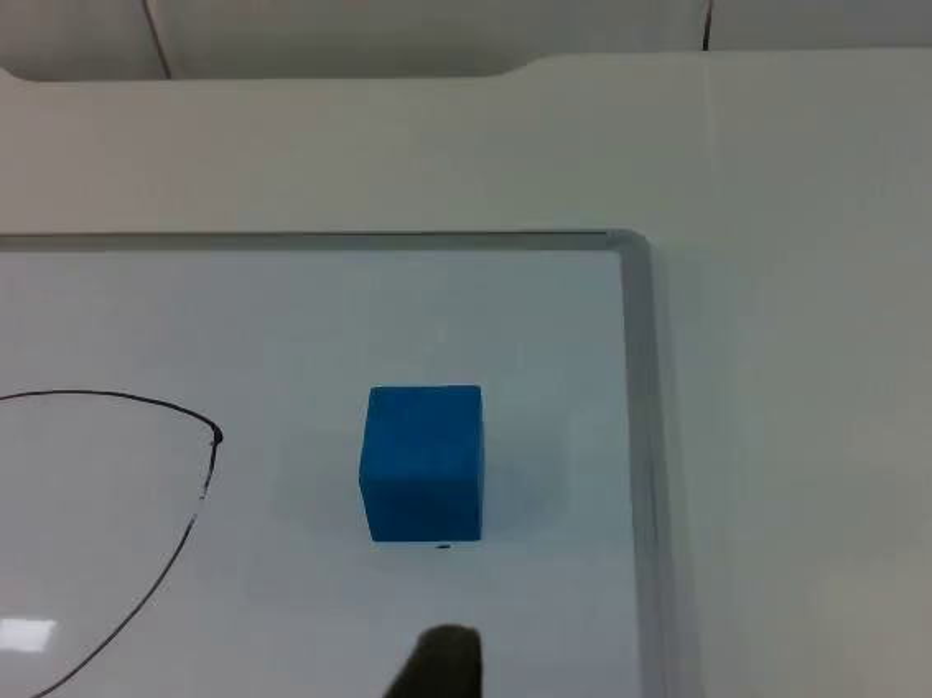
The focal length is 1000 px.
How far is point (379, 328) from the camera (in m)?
0.537
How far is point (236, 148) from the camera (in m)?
0.655
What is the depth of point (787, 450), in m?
0.478
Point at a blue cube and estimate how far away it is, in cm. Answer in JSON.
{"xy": [422, 443], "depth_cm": 41.6}
